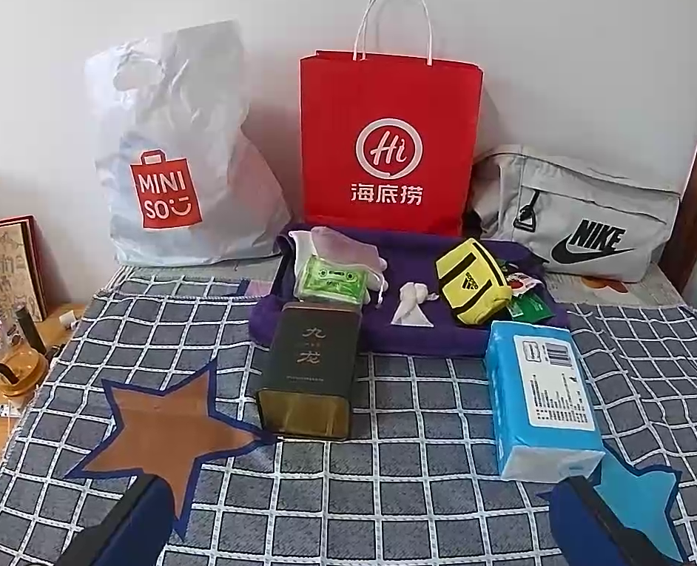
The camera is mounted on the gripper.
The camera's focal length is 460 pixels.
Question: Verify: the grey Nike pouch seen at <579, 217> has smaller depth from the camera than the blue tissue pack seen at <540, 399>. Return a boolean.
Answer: false

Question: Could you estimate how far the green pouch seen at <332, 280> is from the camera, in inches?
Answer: 20.2 in

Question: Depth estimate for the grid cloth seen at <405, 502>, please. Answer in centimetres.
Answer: 33.8 cm

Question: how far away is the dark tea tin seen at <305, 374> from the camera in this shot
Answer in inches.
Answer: 14.7 in

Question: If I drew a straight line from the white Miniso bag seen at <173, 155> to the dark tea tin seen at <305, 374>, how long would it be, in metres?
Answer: 0.308 m

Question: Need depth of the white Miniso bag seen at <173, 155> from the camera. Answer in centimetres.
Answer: 49.1 cm

